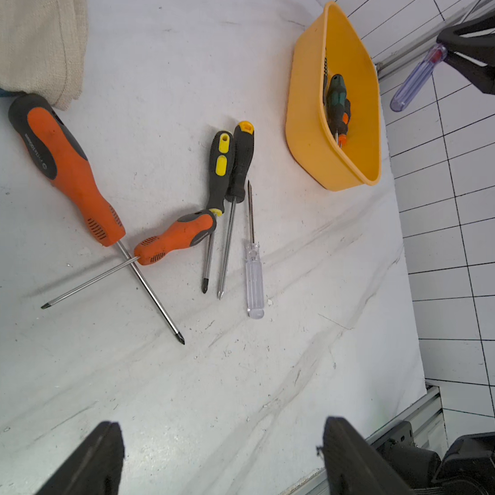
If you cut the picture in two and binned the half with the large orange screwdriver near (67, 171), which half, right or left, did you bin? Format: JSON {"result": "left"}
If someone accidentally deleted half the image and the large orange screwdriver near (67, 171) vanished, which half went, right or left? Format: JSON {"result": "left"}
